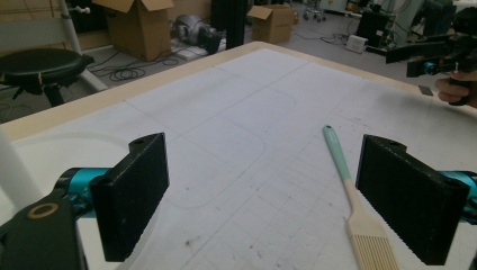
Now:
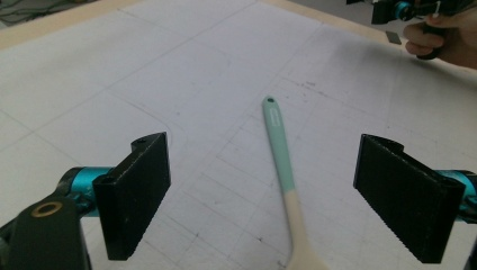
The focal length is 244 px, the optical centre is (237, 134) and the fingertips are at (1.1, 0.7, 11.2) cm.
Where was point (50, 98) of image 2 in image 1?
[185, 118]
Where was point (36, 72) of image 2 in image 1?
[173, 103]
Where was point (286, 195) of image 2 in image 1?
[345, 181]
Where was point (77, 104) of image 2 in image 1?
[201, 122]
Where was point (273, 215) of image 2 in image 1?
[337, 192]
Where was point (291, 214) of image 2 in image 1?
[350, 192]
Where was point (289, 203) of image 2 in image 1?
[348, 186]
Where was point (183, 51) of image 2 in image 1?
[262, 93]
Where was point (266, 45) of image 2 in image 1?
[320, 92]
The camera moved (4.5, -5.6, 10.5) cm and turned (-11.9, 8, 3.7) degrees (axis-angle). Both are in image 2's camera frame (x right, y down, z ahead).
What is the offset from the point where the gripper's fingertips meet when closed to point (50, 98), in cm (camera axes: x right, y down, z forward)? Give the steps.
Same point in image 1: (185, 118)
Lens distortion: small
Without the rotation = (185, 118) rotated by (11.9, -8, -3.7) degrees = (143, 69)
Parallax in x = 143 - 50 = 93 px
Pixels from centre = 143 - 237 = -94 px
Depth = (focal length · move right - pixels from centre · move ahead) / parallax = (244 · 4.5 - (-94) · 10.5) / 93 = (1098 - (-987)) / 93 = 2085 / 93 = 22.4 cm
Right of the camera ≈ -17.4 cm
Down from the camera ≈ -3.4 cm
From the fingertips = (right, down, depth) - fingertips = (-17.4, -3.4, 22.4) - (1.1, 0.7, 11.2) = (-18.5, -4.1, 11.2) cm
If I closed now, would that point be between the fingertips? no
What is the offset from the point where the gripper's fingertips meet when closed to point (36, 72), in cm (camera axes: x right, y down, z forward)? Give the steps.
Same point in image 1: (173, 103)
Lens distortion: small
Without the rotation = (173, 103) rotated by (11.9, -8, -3.7) degrees = (127, 52)
Parallax in x = 127 - 36 = 91 px
Pixels from centre = 127 - 237 = -110 px
Depth = (focal length · move right - pixels from centre · move ahead) / parallax = (244 · 4.5 - (-110) · 10.5) / 91 = (1098 - (-1155)) / 91 = 2253 / 91 = 24.8 cm
Right of the camera ≈ -20.7 cm
Down from the camera ≈ -6.4 cm
From the fingertips = (right, down, depth) - fingertips = (-20.7, -6.4, 24.8) - (1.1, 0.7, 11.2) = (-21.8, -7.1, 13.6) cm
If I closed now, would that point be between the fingertips? no
